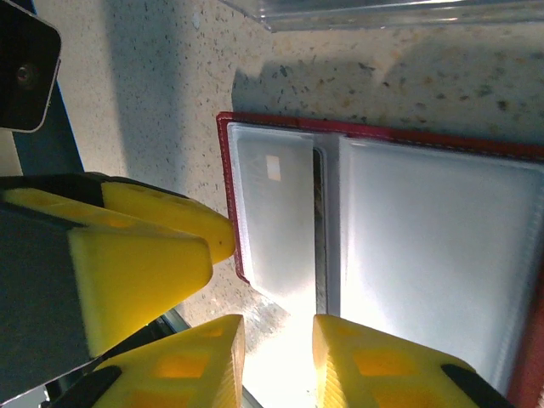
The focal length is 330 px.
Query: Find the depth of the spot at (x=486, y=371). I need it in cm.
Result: 9.9 cm
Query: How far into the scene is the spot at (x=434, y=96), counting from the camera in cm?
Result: 9.5 cm
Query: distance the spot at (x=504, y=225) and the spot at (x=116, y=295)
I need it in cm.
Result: 10.1 cm
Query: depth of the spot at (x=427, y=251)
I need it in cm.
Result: 10.2 cm
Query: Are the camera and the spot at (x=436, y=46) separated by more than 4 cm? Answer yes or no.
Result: Yes
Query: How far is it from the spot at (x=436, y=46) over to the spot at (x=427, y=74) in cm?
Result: 0.7 cm
